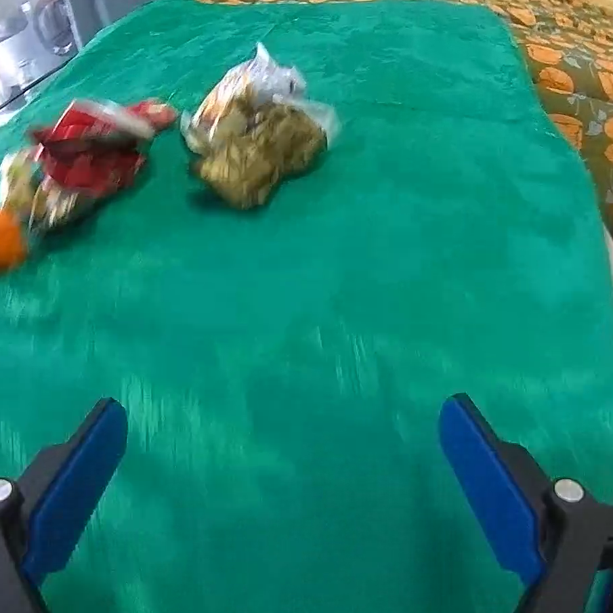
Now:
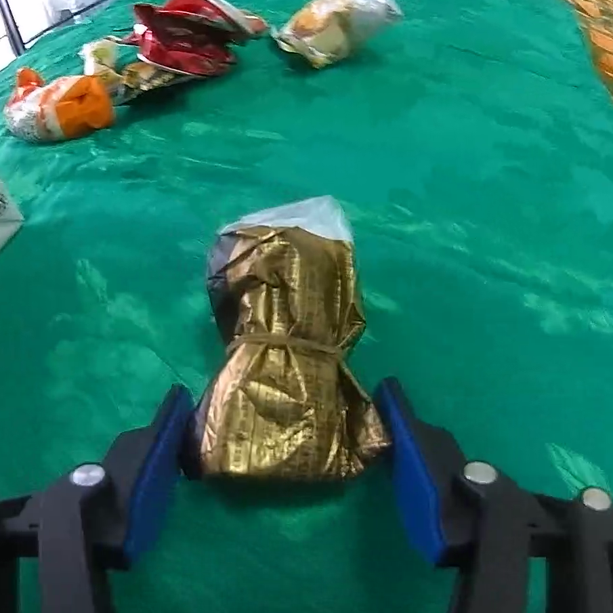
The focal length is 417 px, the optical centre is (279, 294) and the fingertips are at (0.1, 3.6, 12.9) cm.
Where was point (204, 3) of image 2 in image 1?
[92, 120]
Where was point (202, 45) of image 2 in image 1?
[105, 155]
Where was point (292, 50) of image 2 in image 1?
[197, 146]
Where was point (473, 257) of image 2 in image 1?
[395, 388]
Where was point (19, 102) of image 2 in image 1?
out of view
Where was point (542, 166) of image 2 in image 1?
[473, 243]
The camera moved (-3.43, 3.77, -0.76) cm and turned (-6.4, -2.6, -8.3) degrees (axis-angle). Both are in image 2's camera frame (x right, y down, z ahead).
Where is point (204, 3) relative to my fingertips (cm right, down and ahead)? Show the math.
Same point in image 1: (92, 120)
Lens distortion: too large to triangulate
Estimated depth ~ 21.1 cm
Right of the camera ~ -4.7 cm
Down from the camera ~ -18.2 cm
From the fingertips = (right, down, depth) - fingertips = (-4.7, -18.2, 21.1) - (0.1, 3.6, 12.9) = (-4.8, -21.8, 8.2) cm
Is that point where the fingertips would close? no
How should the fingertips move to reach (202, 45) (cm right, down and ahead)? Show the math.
Same point in image 1: (105, 155)
Lens distortion: too large to triangulate
Estimated depth ~ 24.6 cm
Right of the camera ~ -5.3 cm
Down from the camera ~ -17.1 cm
From the fingertips = (right, down, depth) - fingertips = (-5.3, -17.1, 24.6) - (0.1, 3.6, 12.9) = (-5.4, -20.7, 11.7) cm
Is that point where the fingertips would close? no
